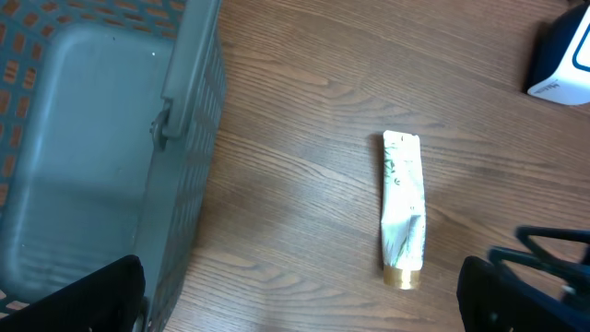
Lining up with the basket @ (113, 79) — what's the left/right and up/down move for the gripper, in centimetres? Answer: Before approaching the basket, the arm must first move 24.9 cm left and 0.1 cm up.
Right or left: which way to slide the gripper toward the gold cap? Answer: Horizontally, the gold cap is offset from the gripper to the right.
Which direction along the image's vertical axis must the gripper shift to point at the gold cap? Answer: In the camera picture, the jaws need to travel toward the gold cap by going down.
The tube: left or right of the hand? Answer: To center on the tube, the arm must translate right.
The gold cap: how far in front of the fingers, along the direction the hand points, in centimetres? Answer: Depth-wise, along the approach, the gold cap lies in front of the fingers by 21.6 cm.
